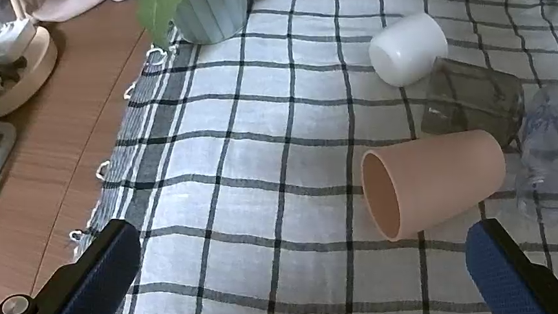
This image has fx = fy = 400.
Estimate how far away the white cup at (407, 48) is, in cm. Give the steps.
Physical span: about 6.2 cm
Edges: (393, 24), (423, 77)
Span in pixels = sqrt((423 - 393)^2 + (77 - 24)^2) = 61 px
Distance = focal length * physical span / span in pixels = 400 * 6.2 / 61 = 40.7 cm
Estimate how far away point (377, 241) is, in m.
0.313
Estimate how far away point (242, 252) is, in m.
0.315
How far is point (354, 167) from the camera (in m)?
0.363
